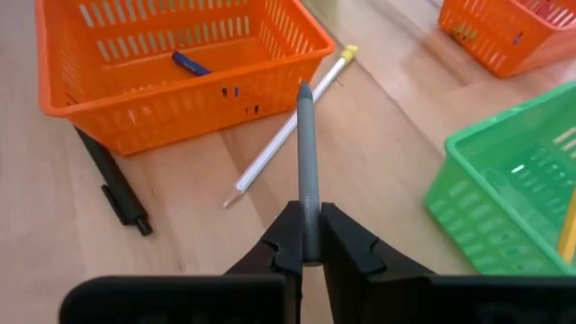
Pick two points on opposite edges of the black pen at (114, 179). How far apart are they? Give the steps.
Physical size: about 1.3 cm
Endpoints: (102, 187), (122, 174)
Size in the image = sqrt((122 - 102)^2 + (187 - 174)^2) = 24 px
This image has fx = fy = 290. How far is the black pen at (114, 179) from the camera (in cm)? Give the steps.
Depth = focal length * physical size / size in the image = 290 * 1.3 / 24 = 15.7 cm
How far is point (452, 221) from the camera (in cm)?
16.3
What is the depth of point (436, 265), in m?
0.165
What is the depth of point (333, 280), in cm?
8.4
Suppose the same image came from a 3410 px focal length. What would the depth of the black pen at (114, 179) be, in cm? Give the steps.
Depth = focal length * physical size / size in the image = 3410 * 1.3 / 24 = 184.7 cm
